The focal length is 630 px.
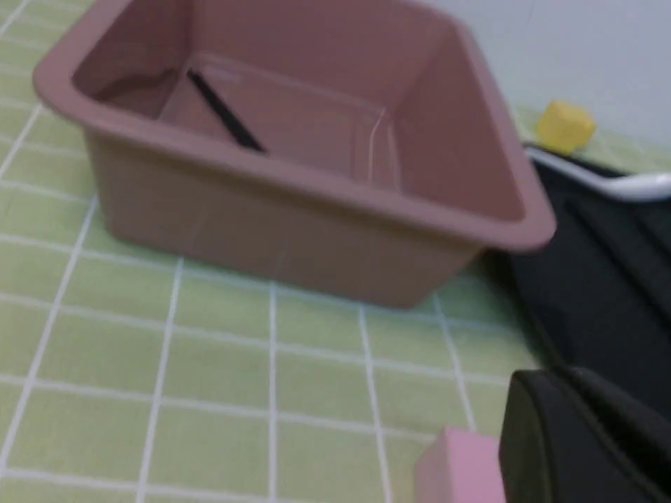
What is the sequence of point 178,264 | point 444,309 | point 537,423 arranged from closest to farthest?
point 537,423 < point 178,264 < point 444,309

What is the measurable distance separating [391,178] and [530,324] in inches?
5.70

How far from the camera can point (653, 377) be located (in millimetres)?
366

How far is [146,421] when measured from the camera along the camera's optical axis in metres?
0.246

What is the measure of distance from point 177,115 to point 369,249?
0.201 metres

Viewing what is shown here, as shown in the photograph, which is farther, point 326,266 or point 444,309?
point 444,309

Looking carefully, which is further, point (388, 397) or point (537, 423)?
point (388, 397)

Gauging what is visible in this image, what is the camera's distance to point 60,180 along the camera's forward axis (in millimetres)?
337

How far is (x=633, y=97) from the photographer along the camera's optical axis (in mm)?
650

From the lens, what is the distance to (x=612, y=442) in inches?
3.69

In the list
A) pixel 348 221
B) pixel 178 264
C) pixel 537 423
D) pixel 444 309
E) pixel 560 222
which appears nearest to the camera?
pixel 537 423

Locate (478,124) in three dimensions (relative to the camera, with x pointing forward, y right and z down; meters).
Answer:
(0.376, 0.084, -0.075)

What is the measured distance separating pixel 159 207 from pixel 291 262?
6.9 centimetres

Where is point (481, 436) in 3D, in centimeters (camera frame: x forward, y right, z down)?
(25.1, 5.7, 7.3)

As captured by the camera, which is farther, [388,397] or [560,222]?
[560,222]

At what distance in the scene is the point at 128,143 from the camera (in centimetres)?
23.8

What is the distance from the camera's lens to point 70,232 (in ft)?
1.015

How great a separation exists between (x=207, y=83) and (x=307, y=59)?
86 millimetres

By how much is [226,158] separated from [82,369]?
0.343 ft

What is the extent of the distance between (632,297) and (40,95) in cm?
37.1

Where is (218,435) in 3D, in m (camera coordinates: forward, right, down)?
(0.252, -0.047, 0.074)

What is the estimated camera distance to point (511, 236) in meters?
0.271

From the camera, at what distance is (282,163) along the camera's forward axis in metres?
0.254
